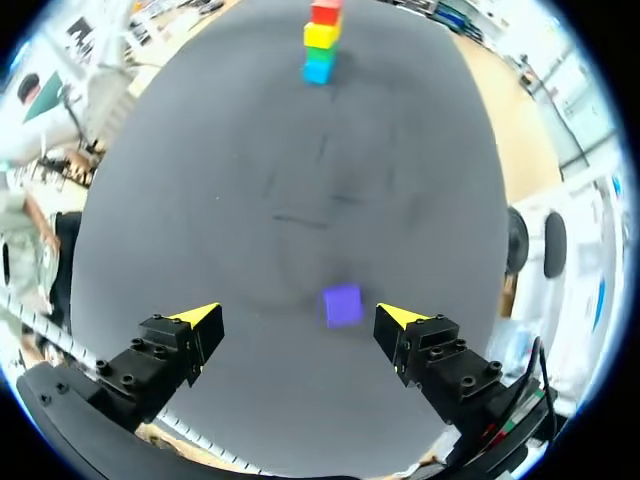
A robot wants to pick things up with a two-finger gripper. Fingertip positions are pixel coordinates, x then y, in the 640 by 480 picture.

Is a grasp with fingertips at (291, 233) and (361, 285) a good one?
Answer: No

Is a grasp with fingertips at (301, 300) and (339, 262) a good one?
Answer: No

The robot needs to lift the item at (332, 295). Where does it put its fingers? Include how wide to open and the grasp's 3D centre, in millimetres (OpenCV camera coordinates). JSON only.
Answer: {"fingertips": [[313, 306], [366, 296]], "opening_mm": 51, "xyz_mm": [31, 64, 190]}

